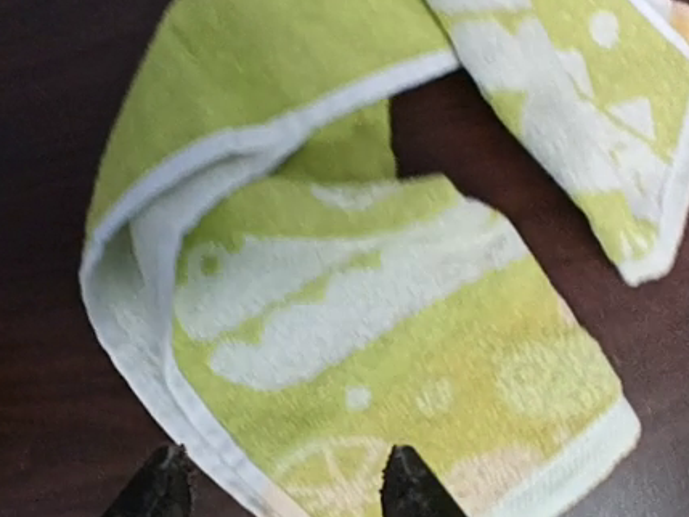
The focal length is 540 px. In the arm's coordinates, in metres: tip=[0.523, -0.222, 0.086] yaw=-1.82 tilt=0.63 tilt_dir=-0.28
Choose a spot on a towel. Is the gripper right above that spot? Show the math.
Towel: at (305, 309)
Going straight down, the gripper lands at: (279, 407)
Offset right in the image ≈ 0.007 m
Offset up in the image ≈ 0.032 m
Image right, in the arm's axes = (cos(yaw), sin(yaw)) = (cos(-1.82), sin(-1.82)) = (-0.247, -0.969)
Image up, in the arm's axes = (-sin(yaw), cos(yaw)) = (0.969, -0.247)
Move = offset right * image right + offset up * image up = 0.007 * (-0.247, -0.969) + 0.032 * (0.969, -0.247) = (0.029, -0.015) m
Target = tip + move = (0.523, -0.222) + (0.029, -0.015) = (0.552, -0.237) m
Length of the move = sqrt(0.029^2 + (-0.015)^2) = 0.033 m
Lined up (within 0.02 m)? 0.033 >= 0.02, so no
